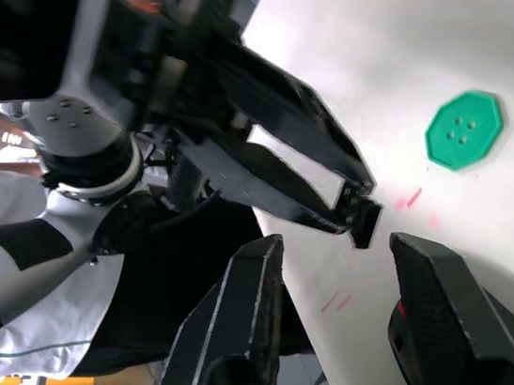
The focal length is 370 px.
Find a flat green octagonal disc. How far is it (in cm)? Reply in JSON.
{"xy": [463, 130], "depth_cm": 20.6}
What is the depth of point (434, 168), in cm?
22.1
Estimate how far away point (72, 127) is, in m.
0.21
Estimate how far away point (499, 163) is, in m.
0.19
